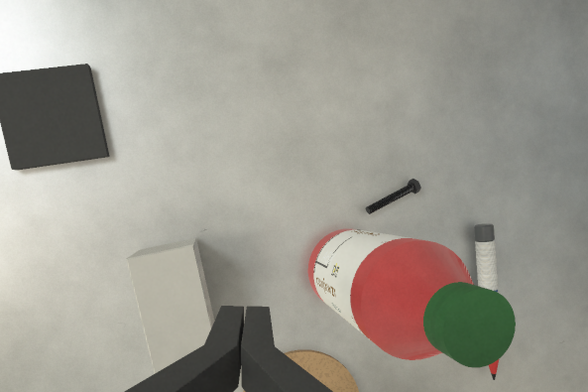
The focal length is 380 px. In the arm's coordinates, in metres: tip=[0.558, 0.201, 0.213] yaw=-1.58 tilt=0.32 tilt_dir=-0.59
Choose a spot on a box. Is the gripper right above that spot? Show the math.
Box: at (172, 300)
Going straight down, the gripper lands at: (227, 269)
Gap right in the image ≈ -0.033 m
Gap up in the image ≈ -0.009 m
Image right, in the arm's axes = (cos(yaw), sin(yaw)) = (cos(-1.58), sin(-1.58)) = (-0.009, -1.000)
Image up, in the arm's axes = (-sin(yaw), cos(yaw)) = (1.000, -0.009)
Move = gap right * image right + gap up * image up = -0.033 * (-0.009, -1.000) + (-0.009) * (1.000, -0.009) = (-0.009, 0.033) m
Target = tip + move = (0.558, 0.201) + (-0.009, 0.033) = (0.549, 0.234) m
Length of the move = sqrt((-0.009)^2 + 0.033^2) = 0.034 m
Lined up (within 0.02 m)? 0.034 >= 0.02, so no
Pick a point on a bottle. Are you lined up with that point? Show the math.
Bottle: at (411, 297)
Going straight down, the gripper lands at: (227, 269)
Gap right in the image ≈ 0.071 m
Gap up in the image ≈ 0.006 m (as if seen from straight overhead; perspective puts the point's pixel below the landing spot)
Image right, in the arm's axes = (cos(yaw), sin(yaw)) = (cos(-1.58), sin(-1.58)) = (-0.009, -1.000)
Image up, in the arm's axes = (-sin(yaw), cos(yaw)) = (1.000, -0.009)
Move = gap right * image right + gap up * image up = 0.071 * (-0.009, -1.000) + 0.006 * (1.000, -0.009) = (0.005, -0.071) m
Target = tip + move = (0.558, 0.201) + (0.005, -0.071) = (0.563, 0.130) m
Length of the move = sqrt(0.005^2 + (-0.071)^2) = 0.071 m
Lined up (within 0.02 m)? 0.071 >= 0.02, so no
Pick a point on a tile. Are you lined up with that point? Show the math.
Tile: at (50, 116)
Going straight down, the gripper lands at: (227, 269)
Gap right in the image ≈ -0.107 m
Gap up in the image ≈ 0.095 m
Image right, in the arm's axes = (cos(yaw), sin(yaw)) = (cos(-1.58), sin(-1.58)) = (-0.009, -1.000)
Image up, in the arm's axes = (-sin(yaw), cos(yaw)) = (1.000, -0.009)
Move = gap right * image right + gap up * image up = -0.107 * (-0.009, -1.000) + 0.095 * (1.000, -0.009) = (0.096, 0.106) m
Target = tip + move = (0.558, 0.201) + (0.096, 0.106) = (0.654, 0.307) m
Length of the move = sqrt(0.096^2 + 0.106^2) = 0.143 m
Lined up (within 0.02 m)? 0.143 >= 0.02, so no
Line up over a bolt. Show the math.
Bolt: at (395, 196)
Going straight down, the gripper lands at: (227, 269)
Gap right in the image ≈ 0.119 m
Gap up in the image ≈ 0.051 m
Image right, in the arm's axes = (cos(yaw), sin(yaw)) = (cos(-1.58), sin(-1.58)) = (-0.009, -1.000)
Image up, in the arm's axes = (-sin(yaw), cos(yaw)) = (1.000, -0.009)
Move = gap right * image right + gap up * image up = 0.119 * (-0.009, -1.000) + 0.051 * (1.000, -0.009) = (0.050, -0.119) m
Target = tip + move = (0.558, 0.201) + (0.050, -0.119) = (0.608, 0.082) m
Length of the move = sqrt(0.050^2 + (-0.119)^2) = 0.129 m
Lined up before the move (within 0.02 m)? 0.129 >= 0.02, so no
